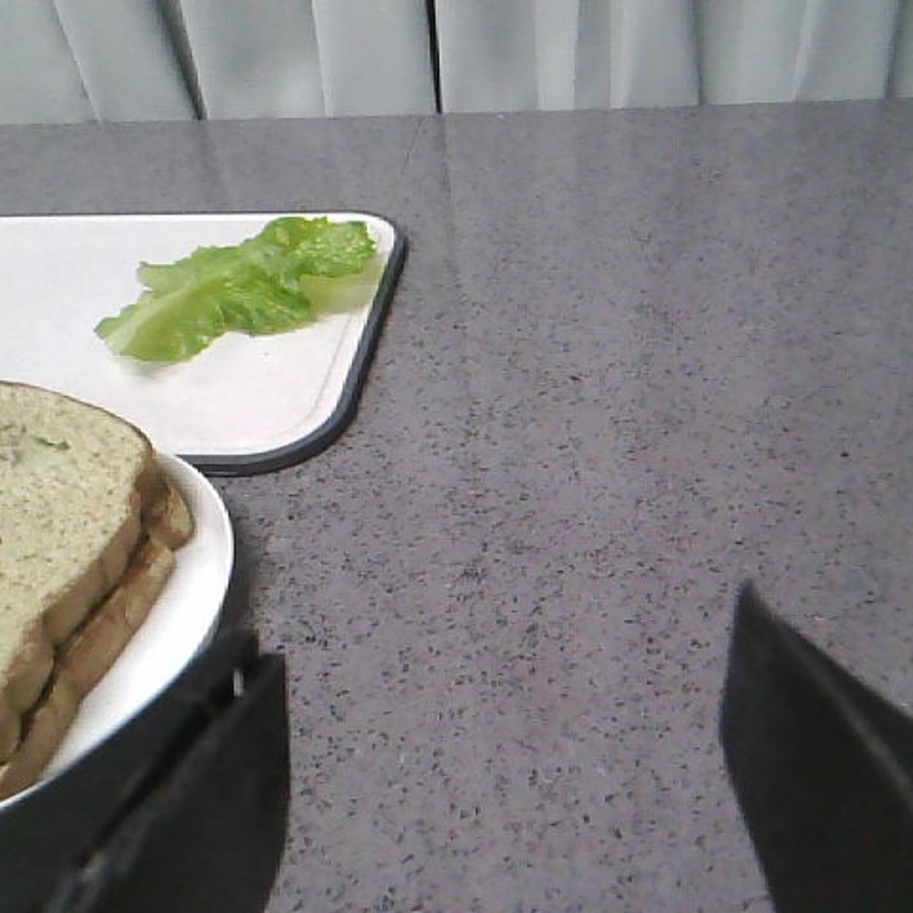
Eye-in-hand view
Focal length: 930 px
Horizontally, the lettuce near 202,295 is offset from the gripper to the left.
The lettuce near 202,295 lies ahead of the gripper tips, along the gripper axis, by 15 in.
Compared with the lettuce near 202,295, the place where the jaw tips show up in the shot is lower.
